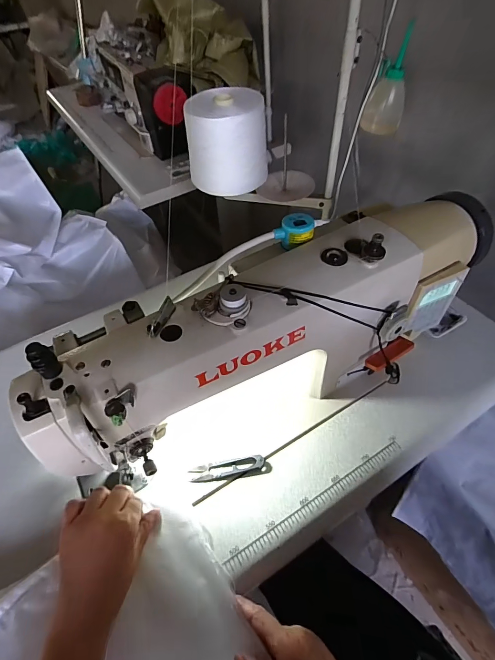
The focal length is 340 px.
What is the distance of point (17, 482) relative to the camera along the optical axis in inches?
17.94

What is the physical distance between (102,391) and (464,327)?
58.9 cm

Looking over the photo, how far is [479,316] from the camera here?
61.6cm

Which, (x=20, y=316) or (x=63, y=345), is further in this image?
(x=20, y=316)

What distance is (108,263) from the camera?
3.387 ft

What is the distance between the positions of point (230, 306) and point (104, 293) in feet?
2.73

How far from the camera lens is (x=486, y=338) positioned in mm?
578

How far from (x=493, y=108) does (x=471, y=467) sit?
70.3cm

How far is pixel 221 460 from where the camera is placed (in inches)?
18.19

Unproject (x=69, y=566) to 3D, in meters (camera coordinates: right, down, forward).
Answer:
(-0.169, 0.224, 0.318)

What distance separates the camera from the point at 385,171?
0.96 meters

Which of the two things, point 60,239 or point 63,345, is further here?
point 60,239

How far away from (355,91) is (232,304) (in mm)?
512

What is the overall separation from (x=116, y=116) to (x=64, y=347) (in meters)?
1.51

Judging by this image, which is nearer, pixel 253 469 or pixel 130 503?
pixel 130 503

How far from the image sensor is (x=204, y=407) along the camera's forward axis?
0.51 m

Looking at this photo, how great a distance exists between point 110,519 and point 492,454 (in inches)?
27.43

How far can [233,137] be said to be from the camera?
0.65 m

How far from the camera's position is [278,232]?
429 millimetres

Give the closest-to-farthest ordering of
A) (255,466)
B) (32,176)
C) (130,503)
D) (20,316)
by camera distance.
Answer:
(130,503)
(255,466)
(20,316)
(32,176)

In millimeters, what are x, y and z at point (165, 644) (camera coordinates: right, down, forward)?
(-83, 319, 341)

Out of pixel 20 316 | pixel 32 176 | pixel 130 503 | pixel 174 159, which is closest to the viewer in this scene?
pixel 130 503

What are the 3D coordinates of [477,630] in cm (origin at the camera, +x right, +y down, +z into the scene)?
(54.9, 72.2, 82.7)
